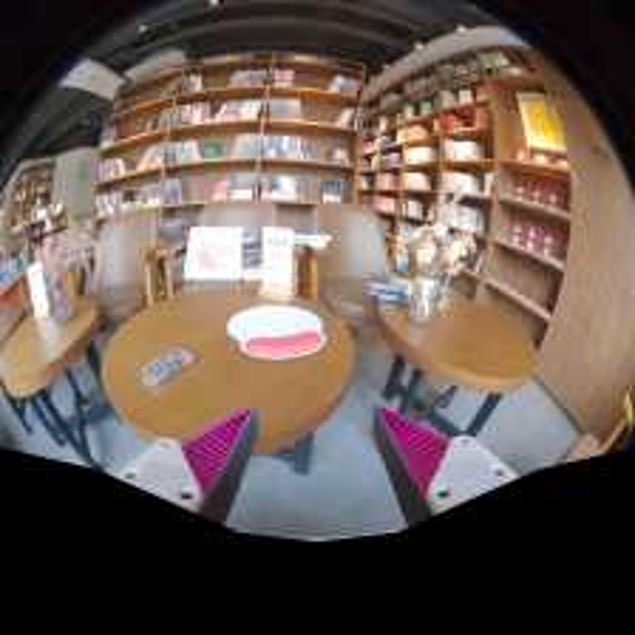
distance camera the mouse @ [165, 364]
Tell me briefly. -> Roughly 39.6 cm.
Out of point [435, 398] and point [324, 494], which is closer in? Tell me briefly. -> Point [324, 494] is the nearer one.
point [420, 347] further than 30 cm from cam -> Yes.
What depth would a depth sensor at the camera report for point [463, 429]? Tell me briefly. -> Its depth is about 95.8 cm.
depth from camera for point [375, 352]
Tell me briefly. -> 153.0 cm or so.
